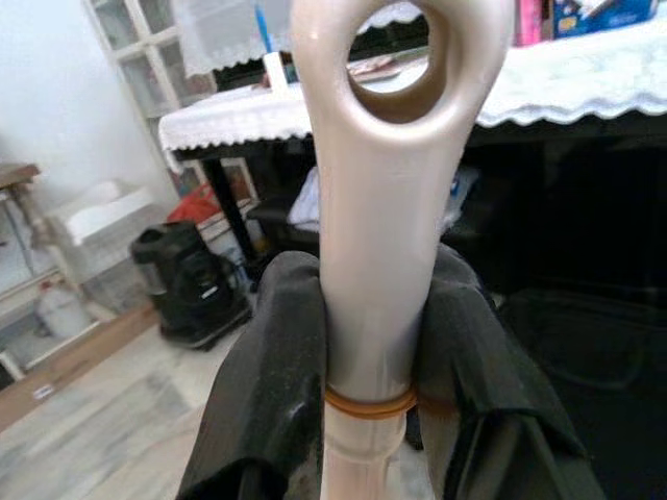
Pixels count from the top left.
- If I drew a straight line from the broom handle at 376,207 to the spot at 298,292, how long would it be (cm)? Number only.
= 2.2
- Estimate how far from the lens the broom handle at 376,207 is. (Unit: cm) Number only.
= 6.5
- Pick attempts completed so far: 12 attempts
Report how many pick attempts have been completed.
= 12 attempts
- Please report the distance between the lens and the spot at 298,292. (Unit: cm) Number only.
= 7.5
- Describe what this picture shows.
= A black gripper holds a pale handle with a hole in its end, in a room with a cloth-covered table and a black machine on the floor.
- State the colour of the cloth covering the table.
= The tablecloth is white.
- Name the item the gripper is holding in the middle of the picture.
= a pole handle with a hole
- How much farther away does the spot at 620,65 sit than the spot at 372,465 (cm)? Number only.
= 52.7
